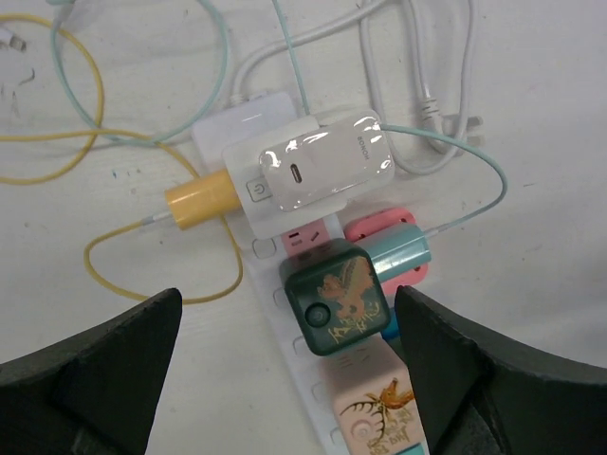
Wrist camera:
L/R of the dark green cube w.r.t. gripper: right
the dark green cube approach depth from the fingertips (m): 0.040
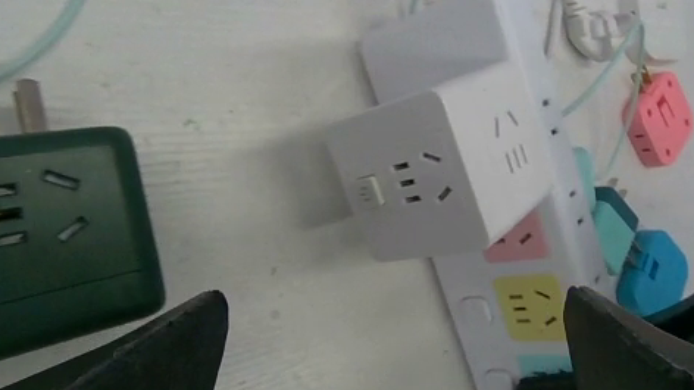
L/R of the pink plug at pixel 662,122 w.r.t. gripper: right
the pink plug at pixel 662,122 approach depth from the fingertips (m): 0.242
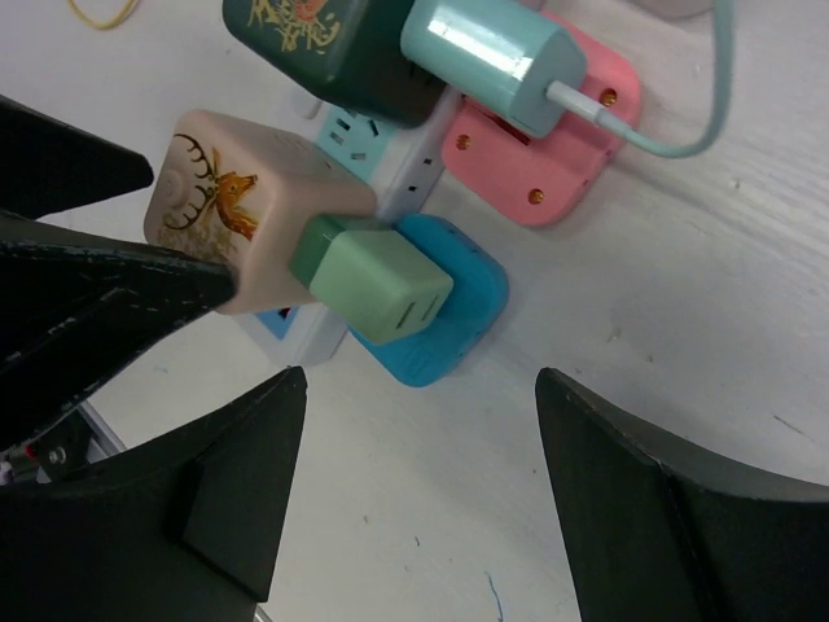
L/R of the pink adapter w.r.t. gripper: right
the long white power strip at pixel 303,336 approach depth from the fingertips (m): 0.066
